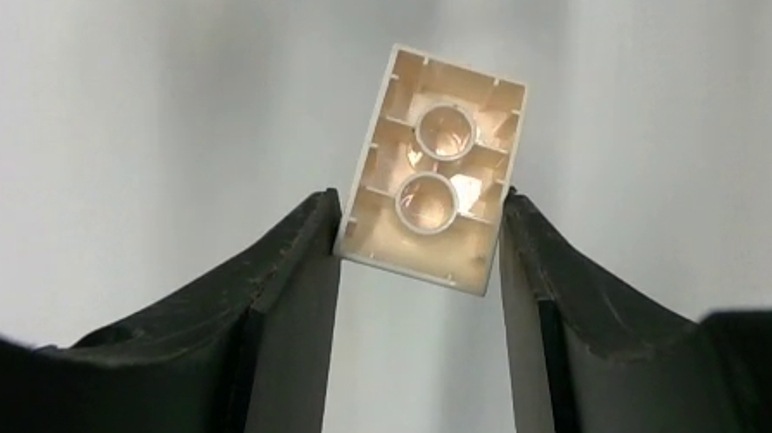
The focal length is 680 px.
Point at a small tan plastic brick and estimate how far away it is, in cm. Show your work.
Pixel: (422, 219)
Edge pixels: (408, 275), (466, 68)
Apparent span = sqrt((466 - 408)^2 + (275 - 68)^2) = 215 px
Actual span ≈ 4.7 cm
Depth = focal length * actual span / apparent span = 680 * 4.7 / 215 = 14.9 cm
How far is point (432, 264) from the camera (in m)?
0.138
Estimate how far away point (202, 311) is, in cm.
8.2
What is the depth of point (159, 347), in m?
0.067
